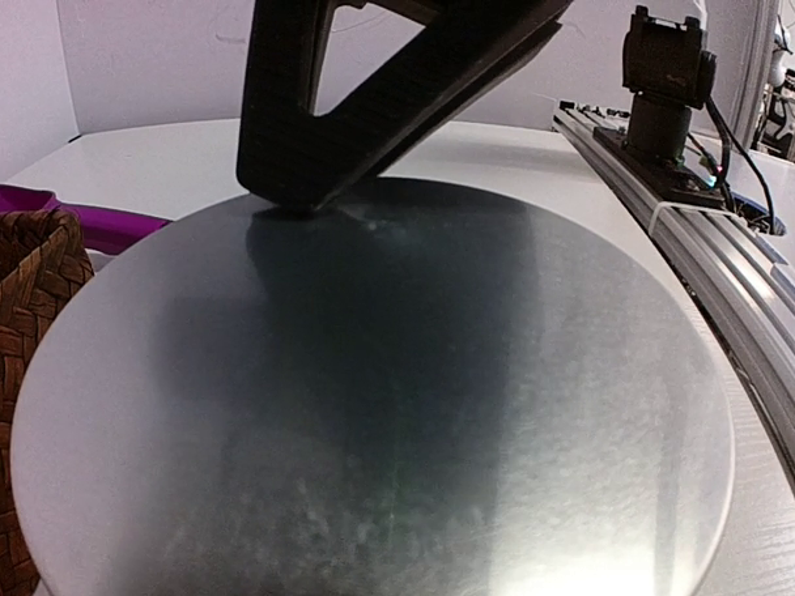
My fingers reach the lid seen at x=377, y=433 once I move 0in right, 2in up and 1in back.
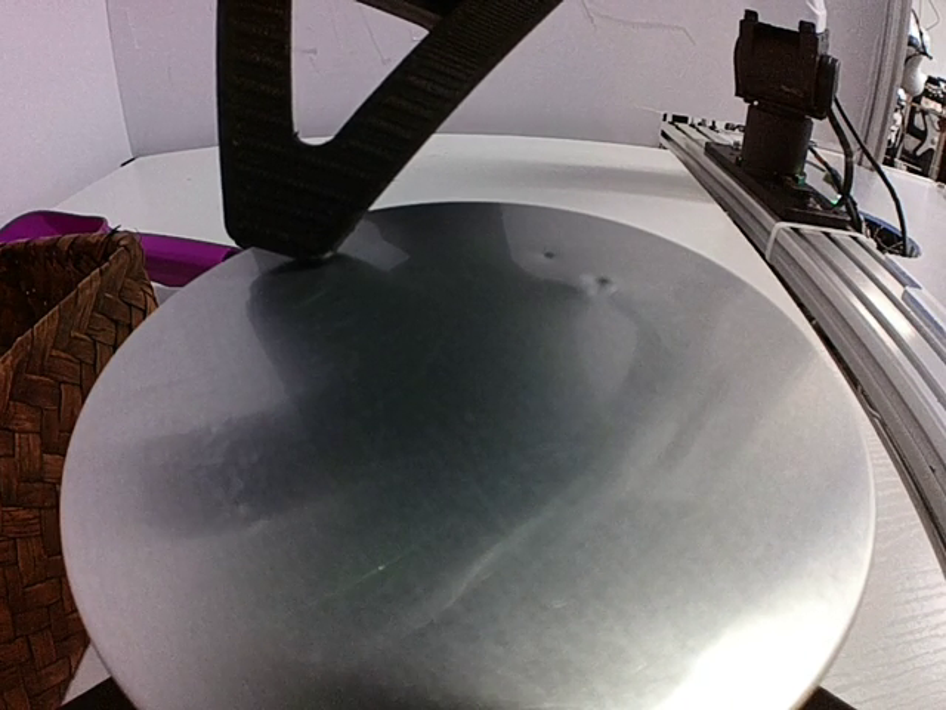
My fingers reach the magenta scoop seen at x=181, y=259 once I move 6in left, 1in up and 7in forward.
